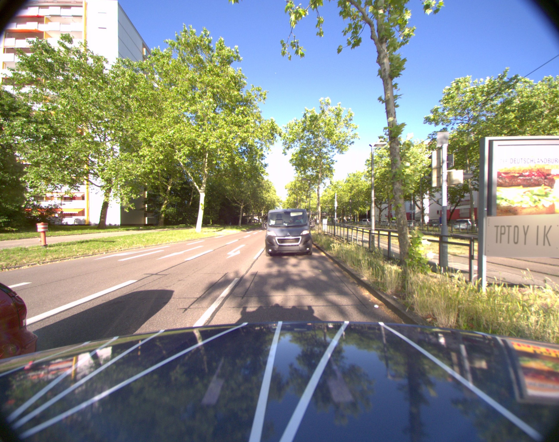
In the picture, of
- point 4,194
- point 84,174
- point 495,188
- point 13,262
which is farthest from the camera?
point 84,174

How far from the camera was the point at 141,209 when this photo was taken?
34408mm

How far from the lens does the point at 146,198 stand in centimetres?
3535

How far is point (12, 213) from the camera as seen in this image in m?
13.9

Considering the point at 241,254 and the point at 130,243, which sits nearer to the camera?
the point at 241,254

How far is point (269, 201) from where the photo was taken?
184 ft

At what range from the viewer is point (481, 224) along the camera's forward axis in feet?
10.8

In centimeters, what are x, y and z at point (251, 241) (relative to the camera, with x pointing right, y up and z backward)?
(-247, -157, -1665)

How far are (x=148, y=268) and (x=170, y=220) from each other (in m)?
32.2

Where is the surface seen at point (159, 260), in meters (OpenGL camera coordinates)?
(-5.78, -1.77, -9.34)

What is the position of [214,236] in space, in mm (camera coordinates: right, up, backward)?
(-7264, -1472, -21711)

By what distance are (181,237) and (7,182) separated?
1137 centimetres

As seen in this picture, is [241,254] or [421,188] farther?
[421,188]

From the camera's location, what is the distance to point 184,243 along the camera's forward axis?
15.9 m

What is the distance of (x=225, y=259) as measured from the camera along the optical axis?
911 centimetres

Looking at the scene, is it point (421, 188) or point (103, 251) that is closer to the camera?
point (103, 251)

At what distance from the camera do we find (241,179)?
83.8ft

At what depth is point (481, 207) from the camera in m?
3.27

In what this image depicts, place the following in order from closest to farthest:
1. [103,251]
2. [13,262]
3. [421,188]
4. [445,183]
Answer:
[445,183] → [13,262] → [103,251] → [421,188]

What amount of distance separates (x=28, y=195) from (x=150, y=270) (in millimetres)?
15328

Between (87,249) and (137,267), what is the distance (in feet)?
18.7

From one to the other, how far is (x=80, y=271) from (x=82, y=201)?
124 feet

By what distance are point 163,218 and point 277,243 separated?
30.1 metres
